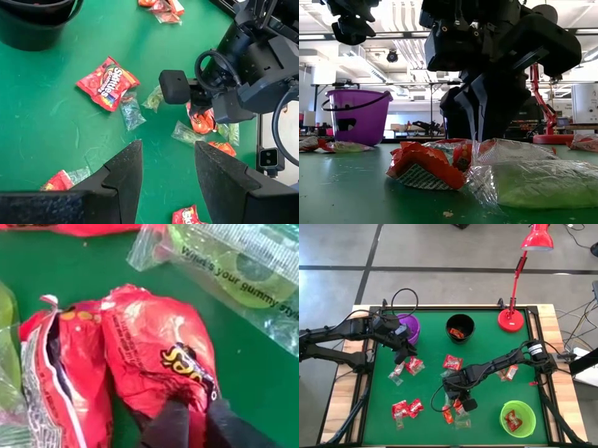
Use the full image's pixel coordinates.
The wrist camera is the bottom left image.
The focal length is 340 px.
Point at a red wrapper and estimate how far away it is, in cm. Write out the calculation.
Location: (150, 354)
Edges: (118, 393), (216, 380)
Apparent size = sqrt((216 - 118)^2 + (393 - 380)^2) = 99 px
True size: about 3.2 cm
Distance from the camera = focal length * true size / apparent size = 340 * 3.2 / 99 = 11.0 cm
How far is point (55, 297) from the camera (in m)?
0.12
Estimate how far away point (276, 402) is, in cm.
11.2
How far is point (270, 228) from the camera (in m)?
0.11
